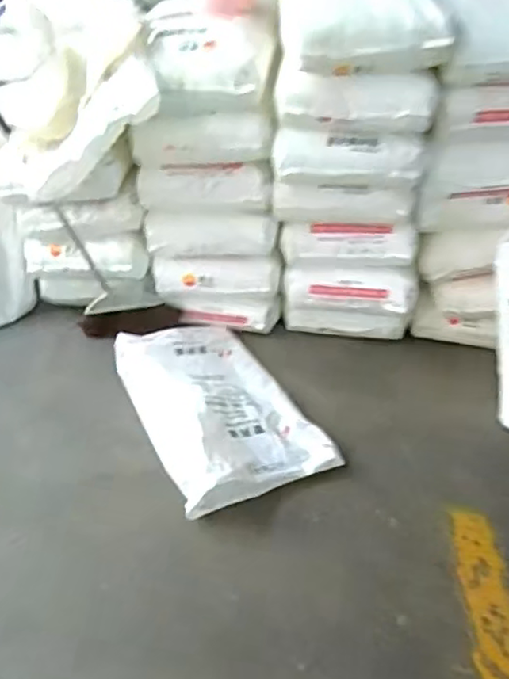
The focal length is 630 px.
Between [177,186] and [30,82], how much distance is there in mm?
844

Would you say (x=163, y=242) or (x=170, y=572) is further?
(x=163, y=242)

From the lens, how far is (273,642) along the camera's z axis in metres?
1.373

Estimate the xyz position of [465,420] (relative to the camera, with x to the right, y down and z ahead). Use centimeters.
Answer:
(62.3, 24.0, 187.2)

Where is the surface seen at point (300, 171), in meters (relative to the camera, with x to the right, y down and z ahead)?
(0.122, -0.445, 1.692)

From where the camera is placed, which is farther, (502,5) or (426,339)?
(426,339)

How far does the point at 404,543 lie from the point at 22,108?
1828 millimetres

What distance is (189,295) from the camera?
1.950 meters

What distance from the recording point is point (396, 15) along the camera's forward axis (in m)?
1.459

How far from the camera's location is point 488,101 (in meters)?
1.600

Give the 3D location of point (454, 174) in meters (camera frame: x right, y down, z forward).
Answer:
(0.529, -0.435, 1.698)

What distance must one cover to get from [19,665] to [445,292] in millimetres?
1496

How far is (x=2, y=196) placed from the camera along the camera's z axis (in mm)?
1775

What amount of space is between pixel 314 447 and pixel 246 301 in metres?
0.522

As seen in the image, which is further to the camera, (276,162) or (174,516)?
(276,162)

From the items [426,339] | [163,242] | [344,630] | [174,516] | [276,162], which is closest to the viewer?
[344,630]

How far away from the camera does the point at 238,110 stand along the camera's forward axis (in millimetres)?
1666

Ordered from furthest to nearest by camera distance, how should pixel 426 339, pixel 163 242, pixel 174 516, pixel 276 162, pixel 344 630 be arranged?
pixel 426 339
pixel 163 242
pixel 276 162
pixel 174 516
pixel 344 630

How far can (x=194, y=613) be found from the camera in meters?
1.389

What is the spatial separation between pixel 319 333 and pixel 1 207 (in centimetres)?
103.4

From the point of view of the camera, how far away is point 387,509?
1568 millimetres

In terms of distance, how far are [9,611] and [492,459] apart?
1.294 metres

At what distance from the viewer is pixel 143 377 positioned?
1765 mm
